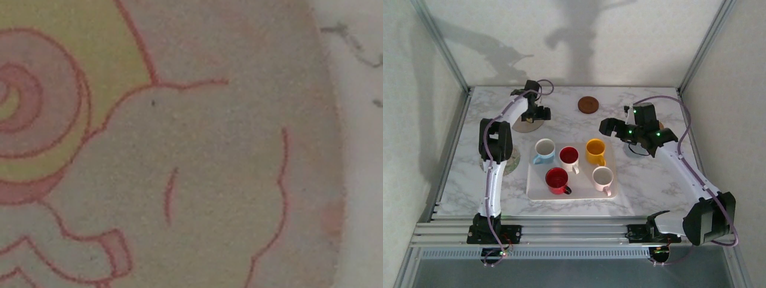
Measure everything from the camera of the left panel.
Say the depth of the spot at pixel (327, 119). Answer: About 10.7 centimeters.
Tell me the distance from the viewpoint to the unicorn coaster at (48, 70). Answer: About 10.3 centimeters.
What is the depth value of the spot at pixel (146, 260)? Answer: About 11.1 centimeters.
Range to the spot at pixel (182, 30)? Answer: About 10.3 centimeters.
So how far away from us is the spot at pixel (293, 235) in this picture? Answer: About 11.1 centimeters.
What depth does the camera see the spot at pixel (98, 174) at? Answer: About 10.8 centimeters.
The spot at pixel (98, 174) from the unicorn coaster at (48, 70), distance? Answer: About 2.1 centimeters.
